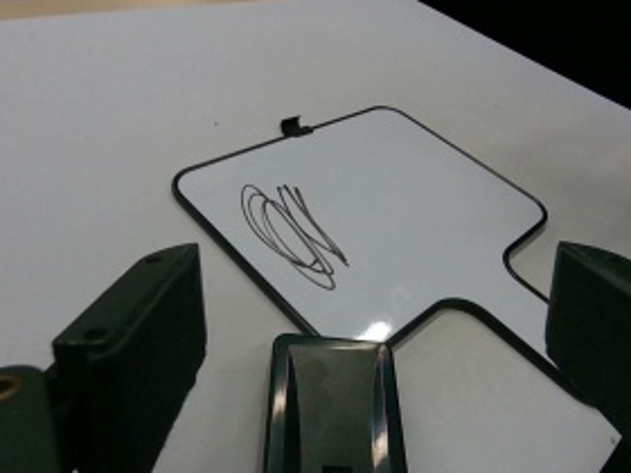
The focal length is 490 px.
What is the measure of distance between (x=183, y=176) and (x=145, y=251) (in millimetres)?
62

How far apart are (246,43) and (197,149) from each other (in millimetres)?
183

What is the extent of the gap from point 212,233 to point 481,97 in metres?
0.327

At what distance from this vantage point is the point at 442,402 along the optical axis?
21.6cm

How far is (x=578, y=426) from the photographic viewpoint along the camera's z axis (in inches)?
8.56

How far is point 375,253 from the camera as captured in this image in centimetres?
27.3

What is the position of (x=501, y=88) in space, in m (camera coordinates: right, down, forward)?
(0.193, -0.153, 0.496)

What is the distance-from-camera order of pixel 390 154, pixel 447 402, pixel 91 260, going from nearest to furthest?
pixel 447 402 → pixel 91 260 → pixel 390 154

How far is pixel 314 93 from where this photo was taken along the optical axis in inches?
16.13

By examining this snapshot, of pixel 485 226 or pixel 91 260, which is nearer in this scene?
pixel 91 260

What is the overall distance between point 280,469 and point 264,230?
5.59 inches

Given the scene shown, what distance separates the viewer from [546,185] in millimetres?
367

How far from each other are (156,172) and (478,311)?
0.663 ft

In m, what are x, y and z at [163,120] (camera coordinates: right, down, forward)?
(-0.104, -0.080, 0.341)

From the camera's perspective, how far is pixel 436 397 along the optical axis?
0.713 ft

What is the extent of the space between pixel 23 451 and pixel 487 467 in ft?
0.625

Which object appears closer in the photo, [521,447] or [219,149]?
[521,447]

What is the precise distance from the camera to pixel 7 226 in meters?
0.248

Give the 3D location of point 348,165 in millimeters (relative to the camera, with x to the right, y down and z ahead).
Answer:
(22, -48, 331)

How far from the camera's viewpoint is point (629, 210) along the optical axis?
0.364 metres

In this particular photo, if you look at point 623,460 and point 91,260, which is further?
point 91,260

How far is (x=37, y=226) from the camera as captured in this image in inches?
9.89

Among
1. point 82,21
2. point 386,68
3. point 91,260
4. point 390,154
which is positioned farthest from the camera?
point 386,68
